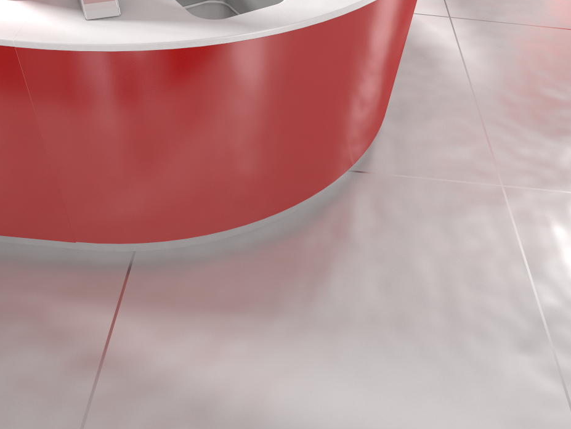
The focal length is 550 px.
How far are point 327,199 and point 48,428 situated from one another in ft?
4.30

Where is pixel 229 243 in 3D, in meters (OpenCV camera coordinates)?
(-0.21, 0.11, 2.08)

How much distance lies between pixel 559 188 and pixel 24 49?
2.20 meters

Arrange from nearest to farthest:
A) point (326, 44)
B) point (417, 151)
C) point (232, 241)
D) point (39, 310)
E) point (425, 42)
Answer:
point (326, 44), point (39, 310), point (232, 241), point (417, 151), point (425, 42)

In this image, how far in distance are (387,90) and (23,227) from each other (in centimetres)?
148

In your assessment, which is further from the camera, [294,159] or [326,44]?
[294,159]

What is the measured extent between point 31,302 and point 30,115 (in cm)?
68

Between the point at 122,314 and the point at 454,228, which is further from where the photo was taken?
the point at 454,228

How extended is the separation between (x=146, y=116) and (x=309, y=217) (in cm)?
89

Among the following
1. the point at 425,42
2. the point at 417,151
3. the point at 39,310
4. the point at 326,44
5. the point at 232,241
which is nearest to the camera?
the point at 326,44

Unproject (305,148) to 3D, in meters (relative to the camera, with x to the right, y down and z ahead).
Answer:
(0.07, -0.23, 1.90)

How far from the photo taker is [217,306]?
1893 mm

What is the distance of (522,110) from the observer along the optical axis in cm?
284

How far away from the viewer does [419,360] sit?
1.82 m

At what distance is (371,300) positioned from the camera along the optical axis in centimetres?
197

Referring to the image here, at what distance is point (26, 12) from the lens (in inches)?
55.6

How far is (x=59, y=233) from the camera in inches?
73.7

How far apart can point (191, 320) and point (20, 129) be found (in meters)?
0.80

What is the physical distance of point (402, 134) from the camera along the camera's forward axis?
8.59 ft

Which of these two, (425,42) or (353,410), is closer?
(353,410)

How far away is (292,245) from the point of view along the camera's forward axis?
6.89 ft

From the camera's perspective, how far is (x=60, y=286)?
6.19 ft

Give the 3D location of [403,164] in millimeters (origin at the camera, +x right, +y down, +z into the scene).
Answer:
(532, -223, 2472)
